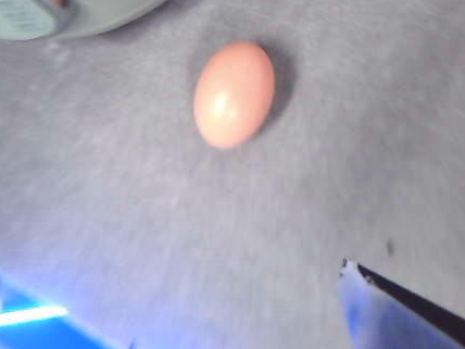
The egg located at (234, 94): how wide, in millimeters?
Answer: approx. 44 mm
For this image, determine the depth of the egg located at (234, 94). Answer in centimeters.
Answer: approx. 26.4 cm
